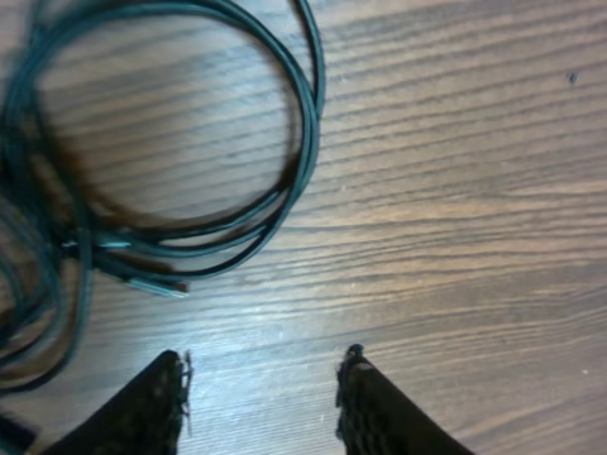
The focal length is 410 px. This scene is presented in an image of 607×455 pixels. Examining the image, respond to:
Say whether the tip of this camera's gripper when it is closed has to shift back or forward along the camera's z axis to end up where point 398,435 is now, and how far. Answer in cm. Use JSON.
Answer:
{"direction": "back", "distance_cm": 3.3}

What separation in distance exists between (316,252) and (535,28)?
0.156 metres

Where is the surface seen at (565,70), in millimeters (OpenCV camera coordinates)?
(137, -82, 226)

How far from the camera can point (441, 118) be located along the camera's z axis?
215 millimetres

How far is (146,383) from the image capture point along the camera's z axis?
7.4 cm

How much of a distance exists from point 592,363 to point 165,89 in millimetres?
335

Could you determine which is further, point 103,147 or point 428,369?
point 428,369

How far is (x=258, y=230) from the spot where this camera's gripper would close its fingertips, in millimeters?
115

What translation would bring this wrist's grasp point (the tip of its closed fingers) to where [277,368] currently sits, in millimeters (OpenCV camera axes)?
(-6, 47, 141)

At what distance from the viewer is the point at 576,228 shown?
0.862 feet

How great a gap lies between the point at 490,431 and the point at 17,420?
303mm

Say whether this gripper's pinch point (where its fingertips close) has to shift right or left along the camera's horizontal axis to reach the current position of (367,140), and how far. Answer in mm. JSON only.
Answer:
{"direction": "right", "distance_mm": 40}

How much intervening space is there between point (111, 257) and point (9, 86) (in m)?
0.084

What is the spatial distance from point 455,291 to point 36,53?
0.245 m

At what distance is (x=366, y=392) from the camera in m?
0.077

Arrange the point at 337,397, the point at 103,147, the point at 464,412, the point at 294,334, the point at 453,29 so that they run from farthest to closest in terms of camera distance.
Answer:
the point at 464,412
the point at 337,397
the point at 294,334
the point at 453,29
the point at 103,147

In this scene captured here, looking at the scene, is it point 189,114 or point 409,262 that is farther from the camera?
point 409,262

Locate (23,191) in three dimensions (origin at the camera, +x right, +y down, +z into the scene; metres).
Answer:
(-0.120, -0.016, 0.166)

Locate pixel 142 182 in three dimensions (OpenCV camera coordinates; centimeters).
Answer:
(-7.4, -2.1, 18.3)

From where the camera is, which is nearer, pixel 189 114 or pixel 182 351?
pixel 189 114

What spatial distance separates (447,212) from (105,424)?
20.9 cm

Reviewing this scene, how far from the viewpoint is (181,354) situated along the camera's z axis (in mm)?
216

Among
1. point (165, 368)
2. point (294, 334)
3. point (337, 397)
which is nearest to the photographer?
point (165, 368)

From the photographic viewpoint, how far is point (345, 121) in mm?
201

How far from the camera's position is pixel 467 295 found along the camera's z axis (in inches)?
10.09

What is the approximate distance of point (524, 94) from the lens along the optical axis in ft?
0.734

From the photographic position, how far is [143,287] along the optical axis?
0.644ft
